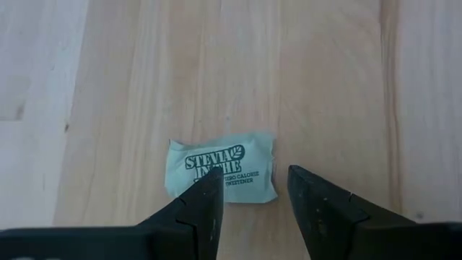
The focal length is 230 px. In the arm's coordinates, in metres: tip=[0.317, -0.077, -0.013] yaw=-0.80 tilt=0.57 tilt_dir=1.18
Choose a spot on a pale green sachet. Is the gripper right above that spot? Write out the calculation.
Pale green sachet: at (238, 152)
Going straight down, the gripper lands at: (254, 172)
Gap right in the picture ≈ -0.008 m
Gap up in the picture ≈ 0.009 m
Picture right, in the arm's axes = (cos(yaw), sin(yaw)) = (cos(-0.80), sin(-0.80)) = (0.697, -0.717)
Picture up, in the arm's axes = (-sin(yaw), cos(yaw)) = (0.717, 0.697)
Move = gap right × picture right + gap up × picture up = -0.008 × (0.697, -0.717) + 0.009 × (0.717, 0.697) = (0.001, 0.012) m
Target = tip + move = (0.317, -0.077) + (0.001, 0.012) = (0.318, -0.065) m
Distance to move = √(0.001² + 0.012²) = 0.012 m
Lined up (within 0.02 m)? 0.012 < 0.02, so yes
